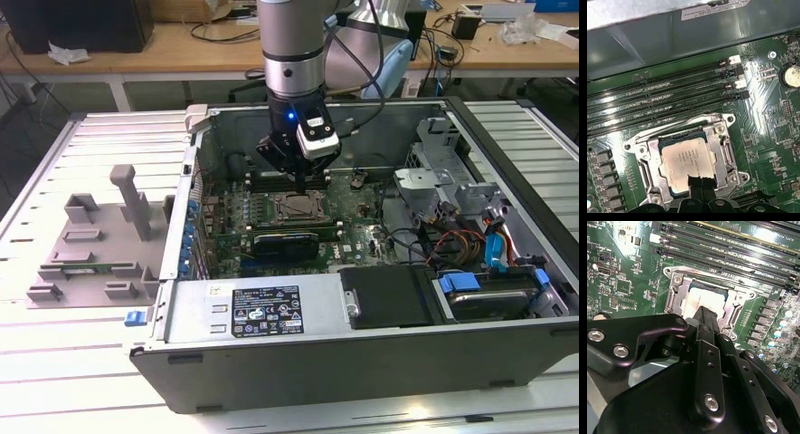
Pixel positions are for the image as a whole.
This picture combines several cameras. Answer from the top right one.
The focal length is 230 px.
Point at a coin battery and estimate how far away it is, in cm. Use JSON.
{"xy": [792, 77], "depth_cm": 20.7}
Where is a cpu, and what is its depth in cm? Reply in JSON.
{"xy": [686, 162], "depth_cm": 20.0}
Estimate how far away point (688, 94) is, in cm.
20.4
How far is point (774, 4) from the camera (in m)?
0.11
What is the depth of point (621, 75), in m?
0.20
